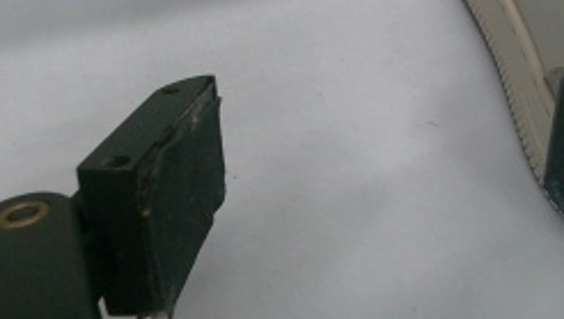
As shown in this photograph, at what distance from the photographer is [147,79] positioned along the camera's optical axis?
0.142 meters

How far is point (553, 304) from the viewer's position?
4.93 inches

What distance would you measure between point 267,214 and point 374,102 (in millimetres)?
46

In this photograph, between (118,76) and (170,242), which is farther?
(118,76)

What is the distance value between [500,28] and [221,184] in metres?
0.100

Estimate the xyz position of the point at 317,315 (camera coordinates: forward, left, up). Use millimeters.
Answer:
(121, -9, -37)

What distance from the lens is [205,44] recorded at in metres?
0.148

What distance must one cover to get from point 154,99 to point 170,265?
30 mm

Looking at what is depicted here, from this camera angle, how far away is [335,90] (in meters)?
0.146

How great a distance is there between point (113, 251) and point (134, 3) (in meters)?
0.097

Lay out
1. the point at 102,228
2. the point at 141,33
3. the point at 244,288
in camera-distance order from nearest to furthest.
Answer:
the point at 102,228 < the point at 244,288 < the point at 141,33

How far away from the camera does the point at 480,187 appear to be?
137 mm

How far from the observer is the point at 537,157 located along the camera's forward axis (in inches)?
5.35

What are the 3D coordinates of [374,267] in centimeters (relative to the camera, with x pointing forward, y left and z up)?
(12.6, -2.4, -2.7)

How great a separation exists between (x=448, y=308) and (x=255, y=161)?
0.203 ft

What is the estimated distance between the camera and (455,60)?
0.154 metres

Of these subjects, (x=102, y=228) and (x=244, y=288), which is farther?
(x=244, y=288)

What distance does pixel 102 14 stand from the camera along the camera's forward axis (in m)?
0.149

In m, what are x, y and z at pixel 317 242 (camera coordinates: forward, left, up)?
(0.128, -0.009, -0.021)

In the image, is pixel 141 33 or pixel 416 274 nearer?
pixel 416 274

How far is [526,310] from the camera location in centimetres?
12.4

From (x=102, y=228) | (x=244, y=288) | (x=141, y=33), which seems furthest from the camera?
(x=141, y=33)
